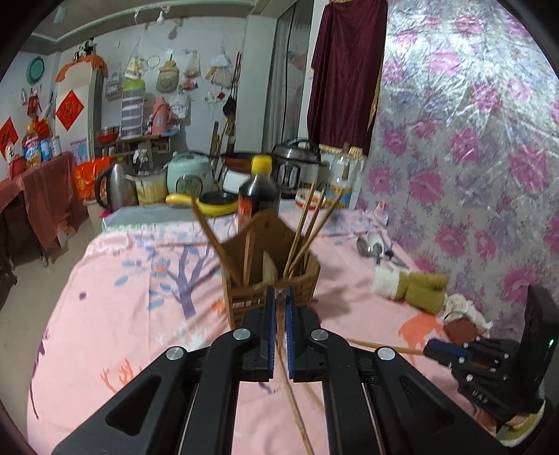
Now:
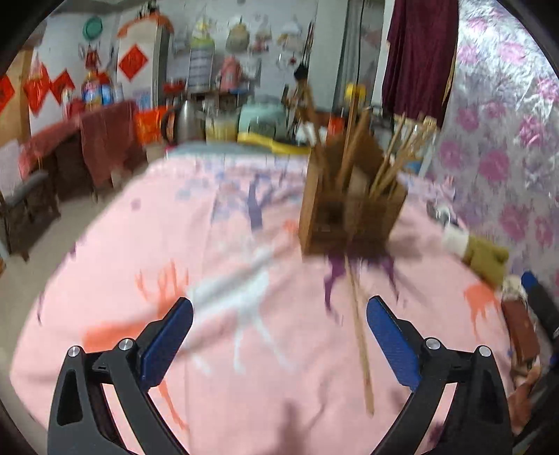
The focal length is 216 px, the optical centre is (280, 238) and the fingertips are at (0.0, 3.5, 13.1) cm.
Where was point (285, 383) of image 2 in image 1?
[237, 446]
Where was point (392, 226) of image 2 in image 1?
[314, 289]
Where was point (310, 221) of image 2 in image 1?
[230, 311]
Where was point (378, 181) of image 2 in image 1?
[291, 257]
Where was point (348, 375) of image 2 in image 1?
[287, 431]
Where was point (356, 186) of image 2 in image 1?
[267, 271]
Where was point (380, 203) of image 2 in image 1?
[294, 281]
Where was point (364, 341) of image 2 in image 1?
[296, 402]
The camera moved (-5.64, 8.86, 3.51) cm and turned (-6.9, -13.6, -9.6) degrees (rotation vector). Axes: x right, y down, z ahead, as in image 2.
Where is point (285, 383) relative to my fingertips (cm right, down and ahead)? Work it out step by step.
In image 1: (237, 446)
Lens distortion: too large to triangulate
Depth by eye ≈ 18.3 cm
Right of the camera ≈ 0.5 cm
Down from the camera ≈ 14.7 cm
From the fingertips = (right, down, depth) − fingertips = (0.5, 14.7, 18.3) − (0.0, 3.5, 13.1) = (0.5, 11.2, 5.2) cm
Between the fingers? no
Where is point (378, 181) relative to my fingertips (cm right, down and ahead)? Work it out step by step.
In image 1: (291, 257)
Lens distortion: too large to triangulate
Depth by eye ≈ 30.9 cm
Right of the camera ≈ 15.6 cm
Down from the camera ≈ -9.1 cm
From the fingertips = (right, down, depth) − fingertips = (15.6, -9.1, 30.9) − (0.0, 3.5, 13.1) = (15.6, -12.6, 17.8) cm
Between the fingers? no
